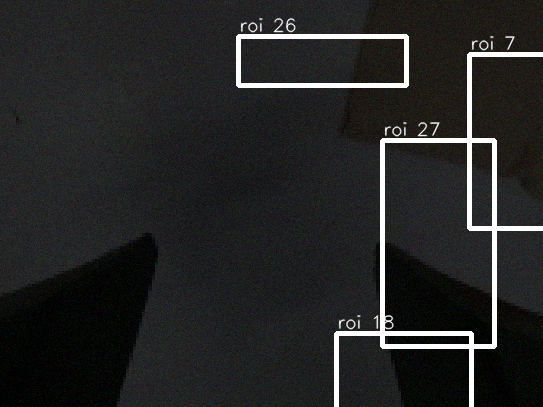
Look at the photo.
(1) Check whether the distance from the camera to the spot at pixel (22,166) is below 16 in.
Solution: Yes
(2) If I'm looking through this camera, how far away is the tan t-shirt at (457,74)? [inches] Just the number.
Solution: 11.0
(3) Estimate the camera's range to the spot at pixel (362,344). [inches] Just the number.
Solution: 12.2
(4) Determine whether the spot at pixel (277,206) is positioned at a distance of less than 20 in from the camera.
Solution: Yes
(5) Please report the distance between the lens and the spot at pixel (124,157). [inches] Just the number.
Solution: 9.4
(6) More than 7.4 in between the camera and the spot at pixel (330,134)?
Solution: Yes
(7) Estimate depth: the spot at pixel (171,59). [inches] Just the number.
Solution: 9.2
